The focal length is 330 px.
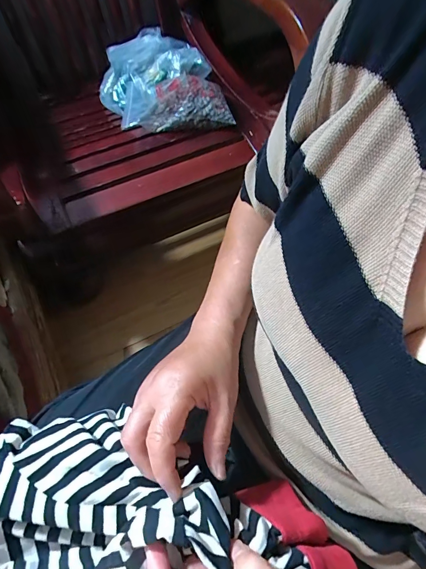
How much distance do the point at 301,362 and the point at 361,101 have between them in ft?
0.569

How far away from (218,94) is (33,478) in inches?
27.60

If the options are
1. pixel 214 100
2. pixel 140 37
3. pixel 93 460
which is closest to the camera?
pixel 93 460

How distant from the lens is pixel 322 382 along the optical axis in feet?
0.778

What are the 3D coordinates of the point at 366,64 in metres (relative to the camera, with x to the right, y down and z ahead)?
(0.090, -0.129, 0.196)

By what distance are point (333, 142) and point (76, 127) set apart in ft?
2.443

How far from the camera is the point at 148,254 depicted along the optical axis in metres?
0.931

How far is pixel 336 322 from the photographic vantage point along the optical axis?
0.222m

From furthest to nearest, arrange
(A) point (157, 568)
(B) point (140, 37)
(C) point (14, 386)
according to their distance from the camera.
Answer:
(B) point (140, 37)
(C) point (14, 386)
(A) point (157, 568)

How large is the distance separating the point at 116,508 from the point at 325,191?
0.961 feet

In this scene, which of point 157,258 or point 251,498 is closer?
point 251,498

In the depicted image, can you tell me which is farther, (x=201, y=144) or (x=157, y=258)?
(x=157, y=258)

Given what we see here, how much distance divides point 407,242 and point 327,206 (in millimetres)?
55

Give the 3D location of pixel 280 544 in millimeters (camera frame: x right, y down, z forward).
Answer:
(50, 195, 251)

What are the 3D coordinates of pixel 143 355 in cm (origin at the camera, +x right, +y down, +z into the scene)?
(-9.1, 9.4, 44.2)

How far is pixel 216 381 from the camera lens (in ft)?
0.942

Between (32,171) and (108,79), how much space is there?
29.6cm

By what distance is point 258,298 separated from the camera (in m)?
0.289

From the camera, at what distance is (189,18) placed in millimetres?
781

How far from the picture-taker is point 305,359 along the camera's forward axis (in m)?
0.246

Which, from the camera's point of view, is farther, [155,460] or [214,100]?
[214,100]

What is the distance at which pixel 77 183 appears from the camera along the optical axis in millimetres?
649

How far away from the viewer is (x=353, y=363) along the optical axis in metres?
0.217
